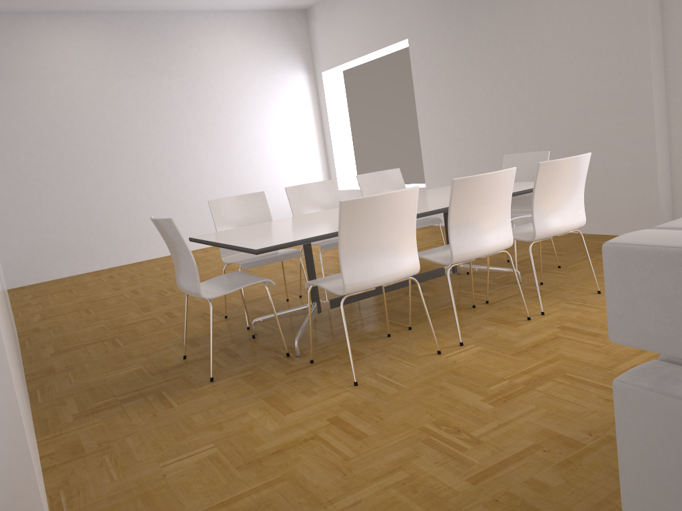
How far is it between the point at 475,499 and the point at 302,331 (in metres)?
1.84

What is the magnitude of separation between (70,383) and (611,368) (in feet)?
9.97

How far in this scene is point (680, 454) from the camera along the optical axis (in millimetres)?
1359

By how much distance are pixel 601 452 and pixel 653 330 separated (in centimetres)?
90

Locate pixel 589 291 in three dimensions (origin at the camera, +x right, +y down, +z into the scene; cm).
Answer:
(166, 32, 394)

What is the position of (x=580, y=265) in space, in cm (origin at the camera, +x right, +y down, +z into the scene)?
(190, 17, 468)

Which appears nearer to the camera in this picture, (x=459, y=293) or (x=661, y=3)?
(x=459, y=293)

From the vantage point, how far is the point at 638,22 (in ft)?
16.5

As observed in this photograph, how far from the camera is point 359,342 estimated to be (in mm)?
3593

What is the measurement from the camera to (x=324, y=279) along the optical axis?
10.7 ft

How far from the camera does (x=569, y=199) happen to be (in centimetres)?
367

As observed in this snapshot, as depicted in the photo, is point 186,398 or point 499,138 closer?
point 186,398

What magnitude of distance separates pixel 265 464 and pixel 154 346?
6.87 ft

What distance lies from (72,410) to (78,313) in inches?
106

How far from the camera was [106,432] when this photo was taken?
282 cm

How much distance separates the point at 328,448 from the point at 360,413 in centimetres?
31

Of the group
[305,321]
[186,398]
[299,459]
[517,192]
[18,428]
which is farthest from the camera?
[517,192]

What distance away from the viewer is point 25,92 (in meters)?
7.71

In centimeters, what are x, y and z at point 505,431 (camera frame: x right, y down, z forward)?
(64, 73, 229)

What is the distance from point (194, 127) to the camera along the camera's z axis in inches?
348

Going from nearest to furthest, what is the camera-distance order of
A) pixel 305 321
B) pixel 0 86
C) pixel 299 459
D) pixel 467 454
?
pixel 467 454 < pixel 299 459 < pixel 305 321 < pixel 0 86

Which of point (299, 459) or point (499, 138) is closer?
point (299, 459)

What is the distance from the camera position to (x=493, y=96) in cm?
657
